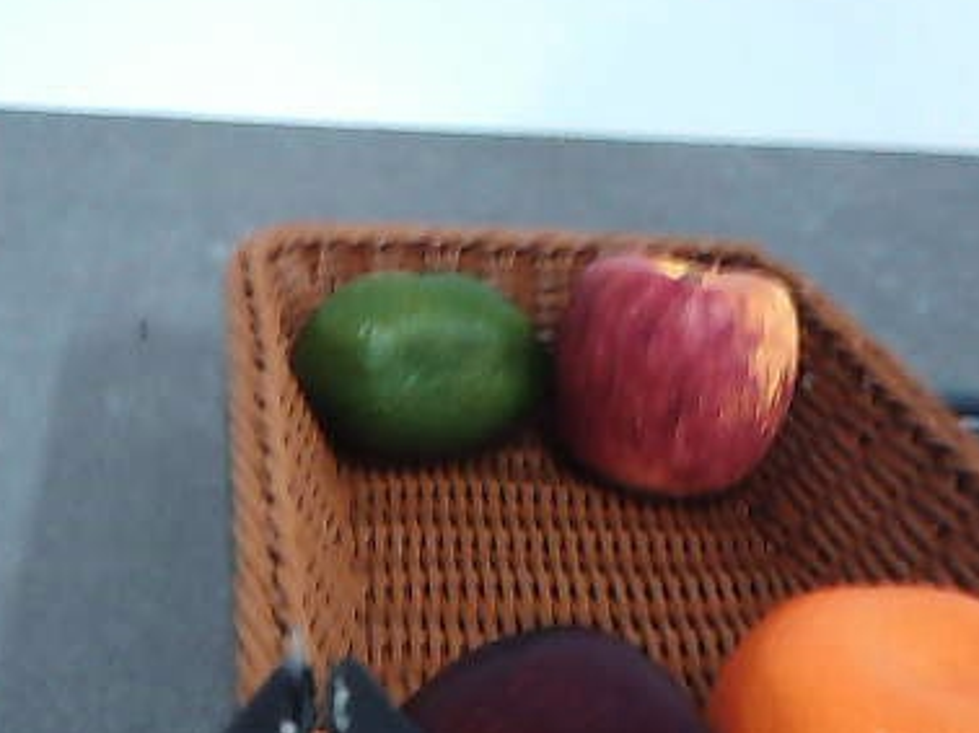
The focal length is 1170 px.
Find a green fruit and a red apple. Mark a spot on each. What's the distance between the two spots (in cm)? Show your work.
Green fruit: pixel (413, 363), depth ~ 35.0 cm
Red apple: pixel (677, 350), depth ~ 33.6 cm
Offset across the image ~ 7.4 cm
Depth offset = 35.0 - 33.6 = 1.4 cm
Straight-line distance = sqrt(offset across the image**2 + depth offset**2) = sqrt(7.4**2 + 1.4**2) = 7.5 cm
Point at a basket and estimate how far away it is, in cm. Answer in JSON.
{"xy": [402, 571], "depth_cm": 33.2}
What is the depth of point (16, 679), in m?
0.301
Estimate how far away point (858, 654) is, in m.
0.229
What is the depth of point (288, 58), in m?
0.713
